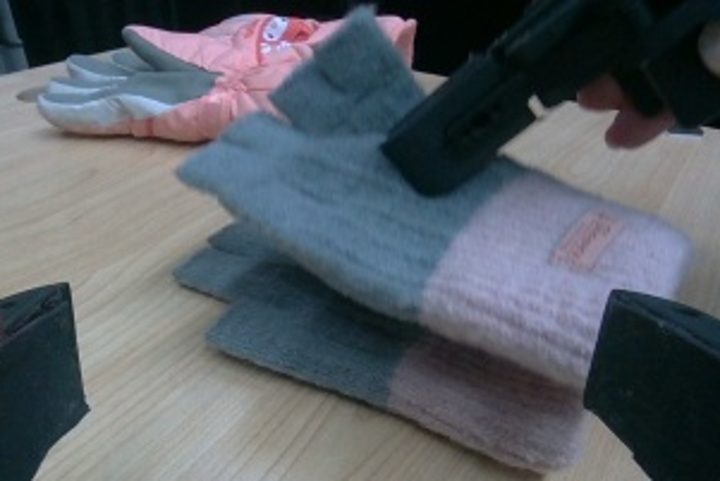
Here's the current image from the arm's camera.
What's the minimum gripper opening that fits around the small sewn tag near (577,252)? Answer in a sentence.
That'd be about 10 mm.
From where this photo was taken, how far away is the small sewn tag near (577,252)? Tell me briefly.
142 mm from the camera.
